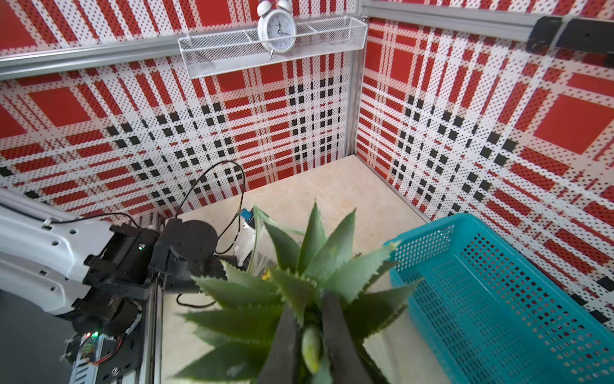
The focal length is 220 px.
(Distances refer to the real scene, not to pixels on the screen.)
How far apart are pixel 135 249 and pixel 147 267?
3.0 centimetres

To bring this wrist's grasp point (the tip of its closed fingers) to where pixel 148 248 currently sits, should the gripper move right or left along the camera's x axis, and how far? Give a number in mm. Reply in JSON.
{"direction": "left", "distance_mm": 243}

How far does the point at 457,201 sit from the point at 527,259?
0.174 metres

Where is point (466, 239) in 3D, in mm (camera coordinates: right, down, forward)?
(382, 115, 523)

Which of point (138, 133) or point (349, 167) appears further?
point (349, 167)

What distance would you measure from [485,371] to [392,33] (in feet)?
2.372

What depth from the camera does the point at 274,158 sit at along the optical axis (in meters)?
0.791

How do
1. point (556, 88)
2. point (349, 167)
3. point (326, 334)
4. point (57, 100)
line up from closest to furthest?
point (326, 334) → point (556, 88) → point (57, 100) → point (349, 167)

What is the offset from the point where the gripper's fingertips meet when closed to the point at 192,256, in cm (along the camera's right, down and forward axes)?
(-15.6, 3.3, 19.0)

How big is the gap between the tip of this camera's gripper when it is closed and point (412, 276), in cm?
51.5

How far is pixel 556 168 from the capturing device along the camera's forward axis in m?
0.374

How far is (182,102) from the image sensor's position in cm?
56.0

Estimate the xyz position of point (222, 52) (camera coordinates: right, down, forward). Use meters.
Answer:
(-0.188, -0.278, 0.466)

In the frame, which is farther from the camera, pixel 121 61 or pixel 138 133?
pixel 138 133

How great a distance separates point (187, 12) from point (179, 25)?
31mm

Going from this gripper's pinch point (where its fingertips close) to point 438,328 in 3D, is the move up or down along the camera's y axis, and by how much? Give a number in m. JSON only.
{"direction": "down", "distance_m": 0.217}

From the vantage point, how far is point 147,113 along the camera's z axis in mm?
542

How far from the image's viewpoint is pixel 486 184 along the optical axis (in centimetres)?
49.1

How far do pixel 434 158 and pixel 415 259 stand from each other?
0.261 m

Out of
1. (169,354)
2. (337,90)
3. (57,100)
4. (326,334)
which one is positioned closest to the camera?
(326,334)

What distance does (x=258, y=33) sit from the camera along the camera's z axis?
487 millimetres

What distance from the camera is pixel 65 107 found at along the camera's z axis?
18.44 inches

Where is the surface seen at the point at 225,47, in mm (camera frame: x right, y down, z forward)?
(-179, -284, 462)

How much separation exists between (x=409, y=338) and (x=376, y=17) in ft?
2.356

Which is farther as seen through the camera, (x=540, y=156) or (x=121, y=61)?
(x=121, y=61)

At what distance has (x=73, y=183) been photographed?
55.7cm

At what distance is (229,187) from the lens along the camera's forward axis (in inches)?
30.47
